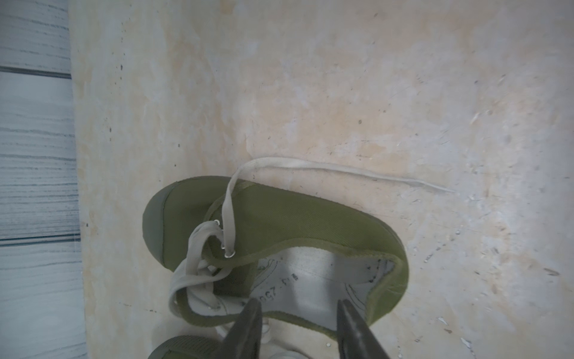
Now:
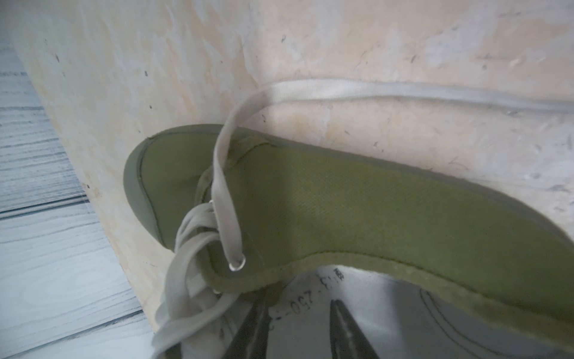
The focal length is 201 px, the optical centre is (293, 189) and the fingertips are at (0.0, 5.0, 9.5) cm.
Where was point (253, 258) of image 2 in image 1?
[241, 250]
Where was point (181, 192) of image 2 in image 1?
[187, 219]
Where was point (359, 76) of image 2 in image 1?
[306, 158]
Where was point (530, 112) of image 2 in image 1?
[381, 180]
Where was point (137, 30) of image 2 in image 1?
[181, 122]
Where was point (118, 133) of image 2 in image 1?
[140, 181]
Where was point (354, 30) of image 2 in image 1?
[304, 138]
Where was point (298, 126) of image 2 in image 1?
[274, 182]
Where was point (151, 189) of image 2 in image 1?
[167, 216]
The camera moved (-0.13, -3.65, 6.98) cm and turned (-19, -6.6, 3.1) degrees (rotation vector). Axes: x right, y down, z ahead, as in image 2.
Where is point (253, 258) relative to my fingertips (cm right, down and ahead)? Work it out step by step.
Same point in image 1: (241, 250)
Lens distortion: small
Corrected for the turn = (241, 250) rotated by (19, 6.6, -3.1) degrees = (268, 183)
Parallax in y = 183 − 258 = -75 px
Pixels from centre = 183 − 189 = -6 px
Depth = (focal length × move down − pixels from centre × move ahead) ÷ parallax = (201 × (-3.65) − (-6) × 6.98) ÷ (-75) = (-733.65 − (-41.88)) ÷ (-75) = -691.77 ÷ (-75) = 9.2 cm
Right of the camera ≈ -1.8 cm
Down from the camera ≈ 2.9 cm
Offset = (right, down, depth) − fingertips = (-1.8, 2.9, 9.2) − (0.0, 5.0, 9.5) = (-1.8, -2.1, -0.3) cm
Between the fingers? no
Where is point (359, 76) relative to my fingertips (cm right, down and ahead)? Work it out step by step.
Same point in image 1: (306, 158)
Lens distortion: small
Corrected for the turn = (306, 158) rotated by (19, 6.6, -3.1) degrees = (329, 81)
Parallax in x = 329 − 359 = -30 px
Pixels from centre = 329 − 293 = 36 px
Depth = (focal length × move right − pixels from centre × move ahead) ÷ parallax = (201 × (-0.13) − 36 × 6.98) ÷ (-30) = (-26.13 − 251.28) ÷ (-30) = -277.41 ÷ (-30) = 9.2 cm
Right of the camera ≈ 3.0 cm
Down from the camera ≈ -4.9 cm
Offset = (right, down, depth) − fingertips = (3.0, -4.9, 9.2) − (0.0, 5.0, 9.5) = (3.0, -9.9, -0.3) cm
Between the fingers? no
